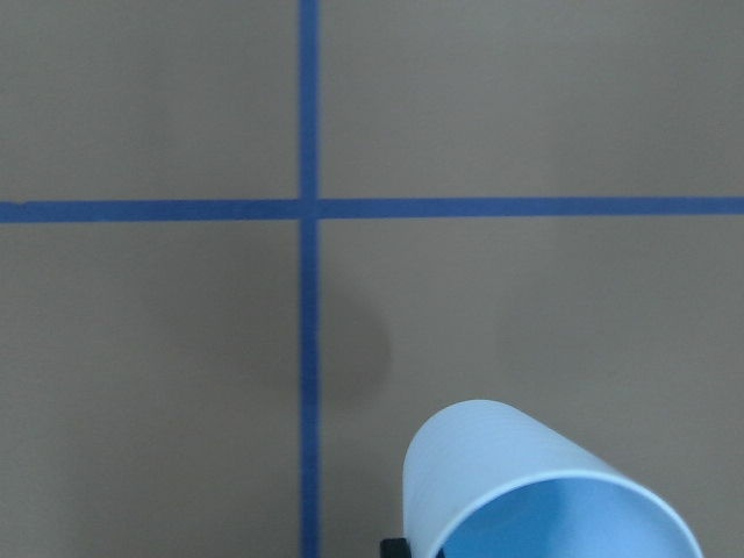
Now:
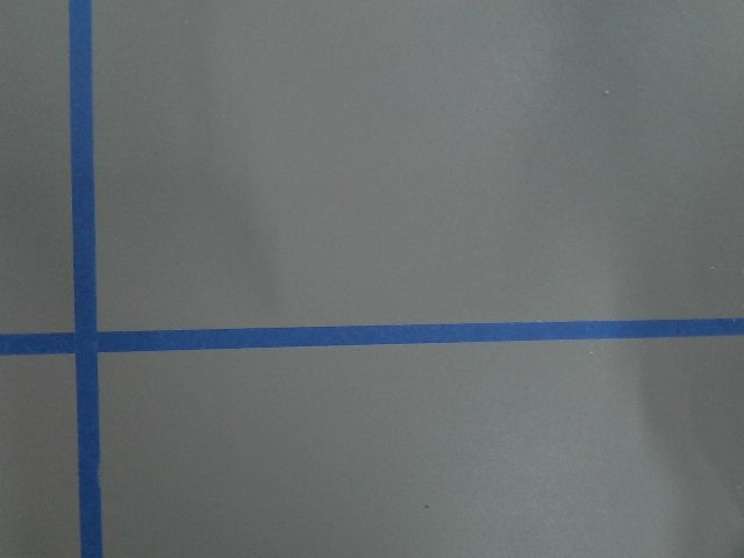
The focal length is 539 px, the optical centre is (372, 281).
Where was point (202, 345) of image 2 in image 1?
[407, 215]
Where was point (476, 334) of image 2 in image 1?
[654, 209]
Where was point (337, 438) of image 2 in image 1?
[529, 308]
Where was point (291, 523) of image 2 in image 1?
[487, 388]
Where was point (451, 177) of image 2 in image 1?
[632, 57]
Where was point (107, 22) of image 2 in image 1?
out of view
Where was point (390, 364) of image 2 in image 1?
[576, 237]
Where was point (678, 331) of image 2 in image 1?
out of view
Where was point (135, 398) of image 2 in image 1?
[347, 264]
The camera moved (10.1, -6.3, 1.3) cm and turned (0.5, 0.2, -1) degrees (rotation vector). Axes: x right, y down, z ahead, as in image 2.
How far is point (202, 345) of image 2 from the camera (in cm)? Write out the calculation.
In image 1: (407, 215)
Lens distortion: small
Without the rotation = (407, 215) rotated by (-0.5, -0.2, 1) degrees = (406, 220)
Shift in x = 406 - 202 = 204 px
Pixels from centre = 406 - 372 = 34 px
Depth = (focal length * move right - pixels from centre * move ahead) / shift = (539 * 10.1 - 34 * 1.3) / 204 = (5443.9 - 44.2) / 204 = 5399.7 / 204 = 26.5 cm
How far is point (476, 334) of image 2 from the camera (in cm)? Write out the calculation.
In image 1: (654, 209)
Lens distortion: small
Without the rotation = (654, 209) rotated by (-0.5, -0.2, 1) degrees = (652, 219)
Shift in x = 652 - 476 = 176 px
Pixels from centre = 652 - 372 = 280 px
Depth = (focal length * move right - pixels from centre * move ahead) / shift = (539 * 10.1 - 280 * 1.3) / 176 = (5443.9 - 364) / 176 = 5079.9 / 176 = 28.9 cm
